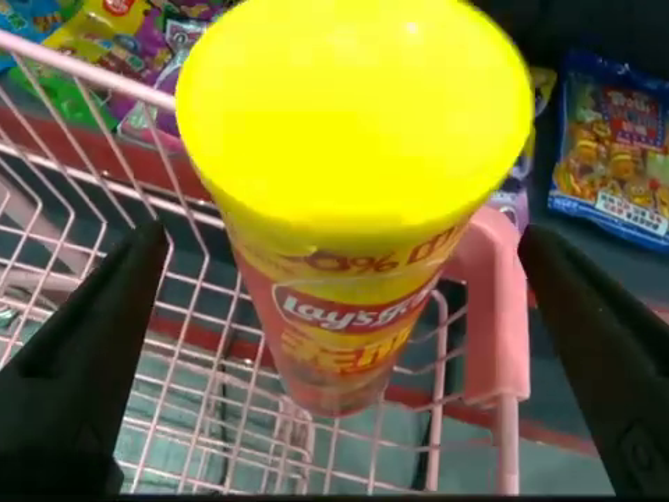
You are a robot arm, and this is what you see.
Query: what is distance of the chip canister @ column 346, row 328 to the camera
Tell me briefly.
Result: The estimated depth of the chip canister @ column 346, row 328 from the camera is 118 mm.
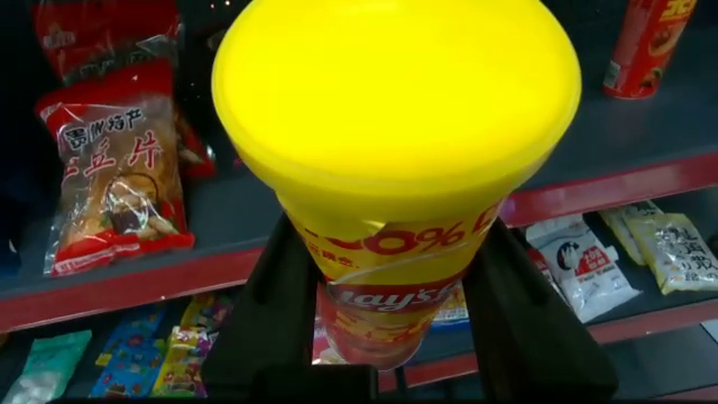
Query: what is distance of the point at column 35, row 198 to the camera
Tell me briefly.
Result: The estimated depth of the point at column 35, row 198 from the camera is 556 mm.
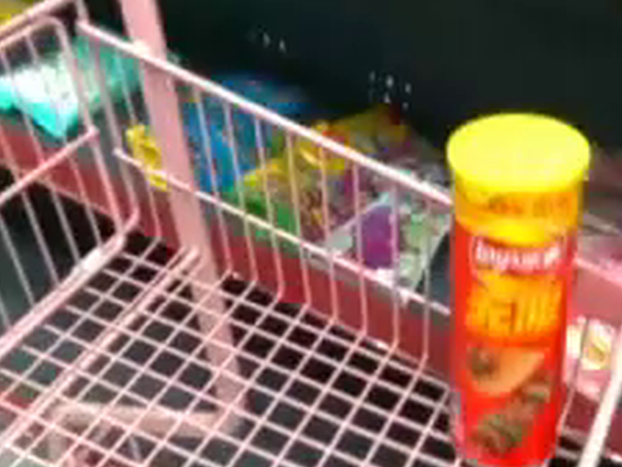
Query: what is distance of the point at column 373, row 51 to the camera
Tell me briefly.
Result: The estimated depth of the point at column 373, row 51 from the camera is 994 mm.
